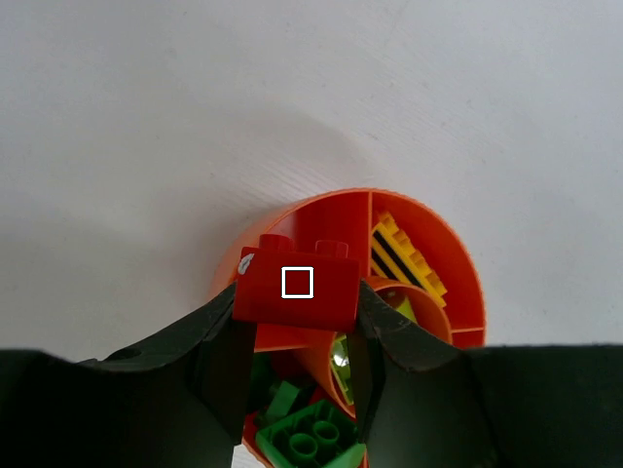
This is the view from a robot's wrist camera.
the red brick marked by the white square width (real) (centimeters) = 2
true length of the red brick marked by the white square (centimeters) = 3
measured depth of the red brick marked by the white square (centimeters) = 10
